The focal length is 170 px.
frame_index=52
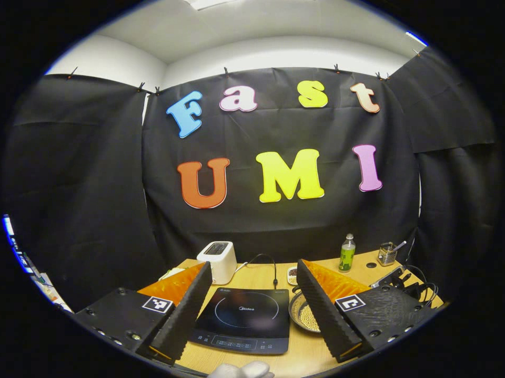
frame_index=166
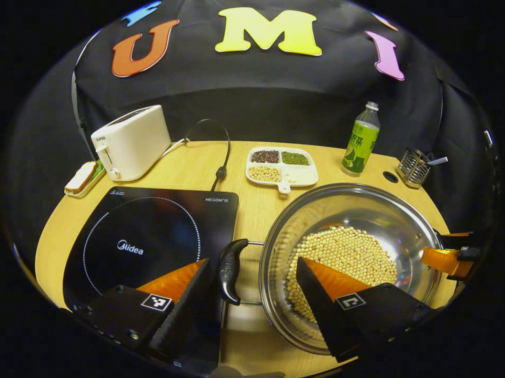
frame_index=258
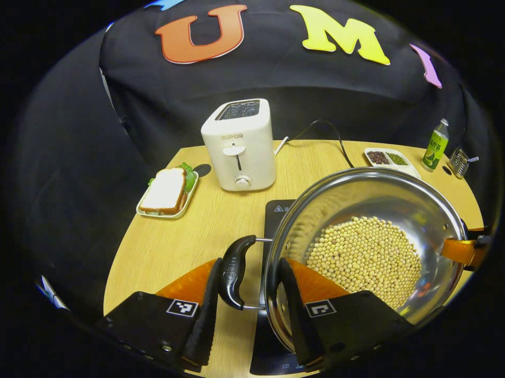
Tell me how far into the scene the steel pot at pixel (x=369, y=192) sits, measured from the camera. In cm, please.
18.0
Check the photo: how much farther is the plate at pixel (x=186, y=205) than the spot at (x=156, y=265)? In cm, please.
7.8
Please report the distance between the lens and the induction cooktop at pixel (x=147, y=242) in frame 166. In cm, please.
16.9
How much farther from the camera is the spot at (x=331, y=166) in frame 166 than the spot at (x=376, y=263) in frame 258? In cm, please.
22.3
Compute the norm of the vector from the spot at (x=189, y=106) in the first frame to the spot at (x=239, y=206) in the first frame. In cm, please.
79.6
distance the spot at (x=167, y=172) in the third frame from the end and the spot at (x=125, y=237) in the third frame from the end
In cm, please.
51.0
